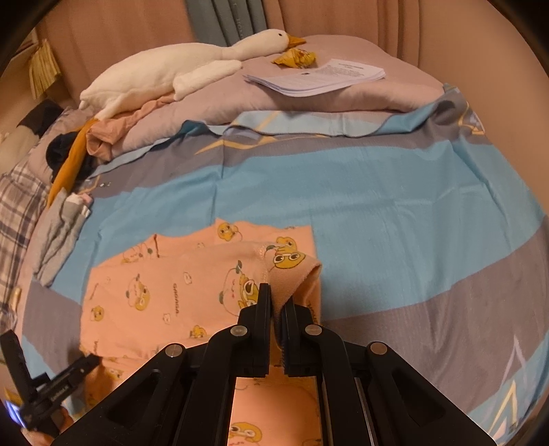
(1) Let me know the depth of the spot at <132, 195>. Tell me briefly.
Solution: The camera sees the spot at <132, 195> at a depth of 33.1cm.
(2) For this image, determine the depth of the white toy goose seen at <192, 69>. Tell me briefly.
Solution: In camera coordinates, the white toy goose seen at <192, 69> has a depth of 46.9cm.
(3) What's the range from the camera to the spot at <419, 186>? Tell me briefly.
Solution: The depth of the spot at <419, 186> is 24.6cm.
